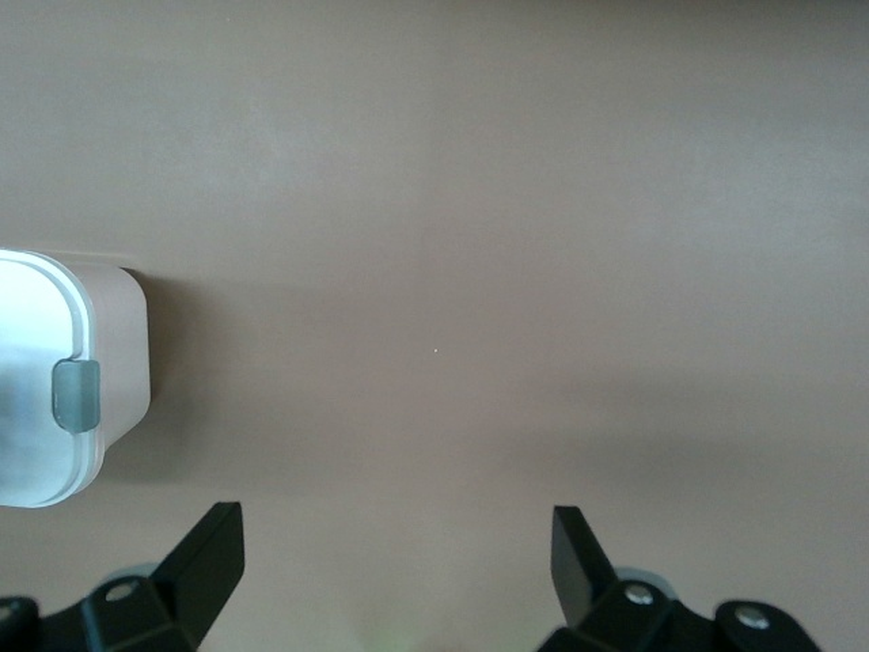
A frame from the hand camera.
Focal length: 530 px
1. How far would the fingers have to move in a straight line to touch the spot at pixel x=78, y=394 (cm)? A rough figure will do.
Something like 43 cm.
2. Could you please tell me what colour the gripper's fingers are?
The gripper's fingers are black.
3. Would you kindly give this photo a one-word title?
Container
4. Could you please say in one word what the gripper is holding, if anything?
Nothing
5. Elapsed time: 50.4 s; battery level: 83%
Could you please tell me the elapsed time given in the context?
The elapsed time is 50.4 s.
